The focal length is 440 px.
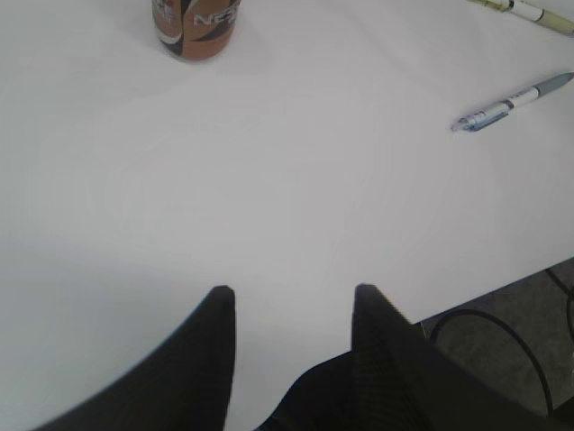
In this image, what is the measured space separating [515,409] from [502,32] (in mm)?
428

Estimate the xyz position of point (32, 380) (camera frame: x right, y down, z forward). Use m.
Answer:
(-0.159, 0.103, 0.283)

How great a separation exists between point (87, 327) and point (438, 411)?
0.277m

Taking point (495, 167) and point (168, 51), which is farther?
point (495, 167)

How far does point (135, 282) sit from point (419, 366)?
25.8 cm

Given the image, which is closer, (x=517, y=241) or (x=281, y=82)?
(x=281, y=82)

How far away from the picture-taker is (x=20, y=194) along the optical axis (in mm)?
292

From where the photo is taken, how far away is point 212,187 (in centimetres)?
32.5

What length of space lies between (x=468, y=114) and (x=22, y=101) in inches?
13.74

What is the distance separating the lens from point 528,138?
0.402 meters

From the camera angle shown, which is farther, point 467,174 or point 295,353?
point 467,174

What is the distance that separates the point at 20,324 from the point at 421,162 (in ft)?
1.034

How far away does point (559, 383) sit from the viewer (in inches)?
44.75

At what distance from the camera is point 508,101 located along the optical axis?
0.392 meters

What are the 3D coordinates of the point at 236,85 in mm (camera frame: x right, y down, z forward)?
(-39, -100, 339)

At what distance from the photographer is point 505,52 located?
16.02 inches

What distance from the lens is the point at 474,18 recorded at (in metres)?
0.403

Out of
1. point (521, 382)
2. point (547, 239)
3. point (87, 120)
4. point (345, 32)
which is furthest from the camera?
point (521, 382)

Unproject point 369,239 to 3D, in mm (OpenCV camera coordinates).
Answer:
(66, 19, 352)

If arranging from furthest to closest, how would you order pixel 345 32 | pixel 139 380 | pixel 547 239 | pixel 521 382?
pixel 521 382 → pixel 547 239 → pixel 345 32 → pixel 139 380

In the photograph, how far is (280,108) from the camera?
1.133 feet

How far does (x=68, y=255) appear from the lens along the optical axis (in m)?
0.295

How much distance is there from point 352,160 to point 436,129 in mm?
84
